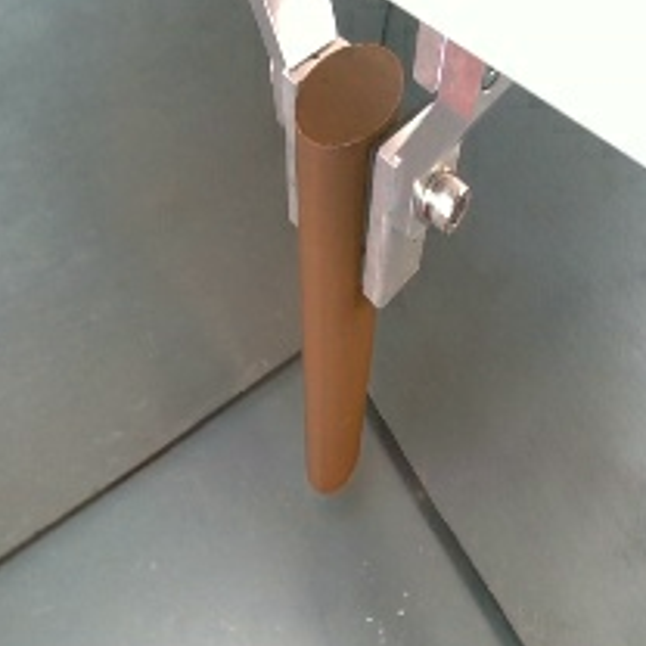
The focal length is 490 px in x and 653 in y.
The camera sees the surface at x=119, y=250 at a depth of 0.266 m.
In this photo, of the surface at x=76, y=541 and the surface at x=299, y=23, the more distant one is the surface at x=76, y=541.
Measured point to point, the surface at x=635, y=358 and the surface at x=76, y=541 are 0.296 m apart.
The camera is separated from the surface at x=635, y=358 by 0.222 m.
In this image, the depth of the surface at x=395, y=411 is roughly 0.288 m.
In camera coordinates, the surface at x=277, y=563 has a depth of 0.264 m.
